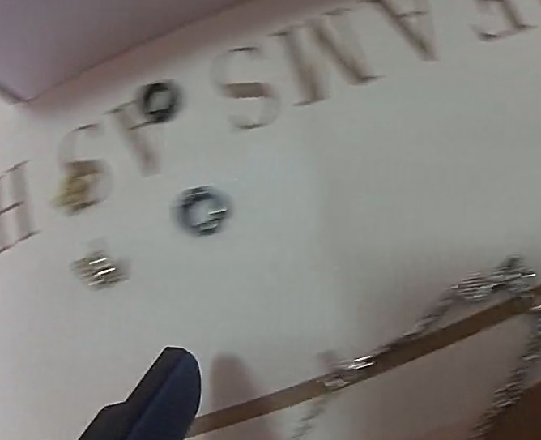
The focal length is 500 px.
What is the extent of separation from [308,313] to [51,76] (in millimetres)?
122

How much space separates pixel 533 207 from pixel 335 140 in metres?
0.058

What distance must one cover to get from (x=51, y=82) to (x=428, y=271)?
0.143m

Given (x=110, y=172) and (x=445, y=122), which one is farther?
(x=110, y=172)

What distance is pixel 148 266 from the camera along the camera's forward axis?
0.479 feet

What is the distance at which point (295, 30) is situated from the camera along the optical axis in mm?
148

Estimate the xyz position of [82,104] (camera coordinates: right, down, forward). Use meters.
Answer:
(-0.068, -0.039, 0.164)

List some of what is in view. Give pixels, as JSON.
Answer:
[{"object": "silver chain bracelet", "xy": [458, 392]}]

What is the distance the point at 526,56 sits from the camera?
12.8 cm

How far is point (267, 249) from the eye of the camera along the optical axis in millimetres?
138

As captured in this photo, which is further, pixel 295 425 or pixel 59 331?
pixel 59 331

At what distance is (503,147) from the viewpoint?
126mm

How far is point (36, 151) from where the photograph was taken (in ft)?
0.544

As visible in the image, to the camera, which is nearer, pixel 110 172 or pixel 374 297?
pixel 374 297

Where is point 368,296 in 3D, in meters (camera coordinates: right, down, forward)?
(0.025, 0.020, 0.128)

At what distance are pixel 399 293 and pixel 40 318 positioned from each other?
0.117 meters

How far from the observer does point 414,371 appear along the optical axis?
122 millimetres

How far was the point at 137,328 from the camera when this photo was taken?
5.66 inches
